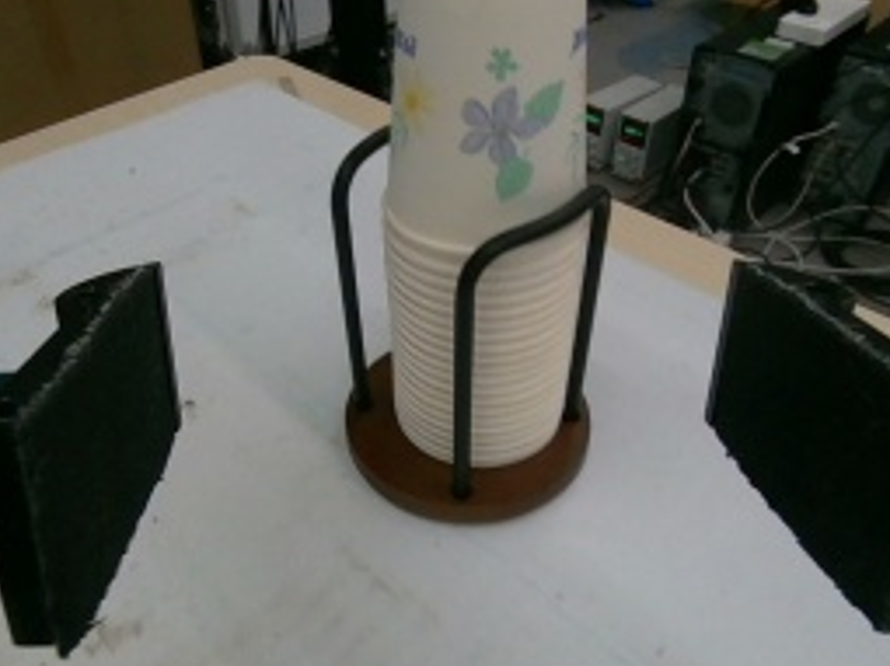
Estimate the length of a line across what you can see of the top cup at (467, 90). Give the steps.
Actual size ≈ 5.6 cm
Opposite edges: (396, 90), (584, 90)
Size in the image = 584 - 396 = 188 px
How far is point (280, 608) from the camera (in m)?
0.279
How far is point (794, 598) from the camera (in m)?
0.274
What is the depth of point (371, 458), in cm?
31.9
